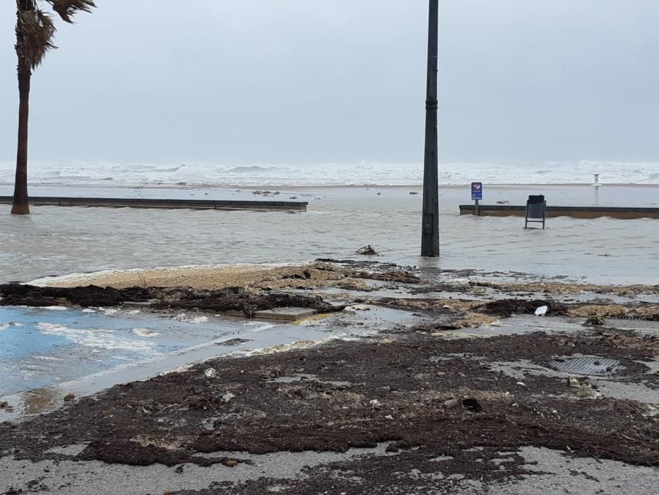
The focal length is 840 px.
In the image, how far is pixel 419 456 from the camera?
4398 millimetres

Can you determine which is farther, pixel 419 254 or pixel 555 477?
pixel 419 254

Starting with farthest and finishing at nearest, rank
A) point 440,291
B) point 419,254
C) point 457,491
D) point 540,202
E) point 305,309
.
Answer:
point 540,202, point 419,254, point 440,291, point 305,309, point 457,491

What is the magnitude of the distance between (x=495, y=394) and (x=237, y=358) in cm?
222

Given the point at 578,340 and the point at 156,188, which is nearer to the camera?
the point at 578,340

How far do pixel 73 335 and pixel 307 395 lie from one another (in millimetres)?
3353

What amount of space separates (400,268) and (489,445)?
9.52m

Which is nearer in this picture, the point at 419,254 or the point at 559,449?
the point at 559,449

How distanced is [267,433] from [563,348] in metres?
3.34

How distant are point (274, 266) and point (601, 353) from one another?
775 centimetres

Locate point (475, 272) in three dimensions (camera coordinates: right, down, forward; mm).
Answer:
(2355, 404, 13523)

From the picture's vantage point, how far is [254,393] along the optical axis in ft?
18.4

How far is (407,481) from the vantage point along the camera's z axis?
13.3ft

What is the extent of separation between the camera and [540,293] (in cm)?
1090

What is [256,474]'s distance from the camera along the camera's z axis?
4.20m

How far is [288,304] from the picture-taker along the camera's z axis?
9.60 metres

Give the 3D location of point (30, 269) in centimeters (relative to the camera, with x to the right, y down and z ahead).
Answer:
(-491, 36, 1376)

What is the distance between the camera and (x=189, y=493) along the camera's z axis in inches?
156

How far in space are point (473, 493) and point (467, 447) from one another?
23.6 inches

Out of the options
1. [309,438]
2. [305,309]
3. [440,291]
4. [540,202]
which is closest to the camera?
[309,438]

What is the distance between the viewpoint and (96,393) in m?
5.77

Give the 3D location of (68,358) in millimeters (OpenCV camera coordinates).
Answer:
(-2173, 922, 7000)

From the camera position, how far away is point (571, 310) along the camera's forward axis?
931 cm
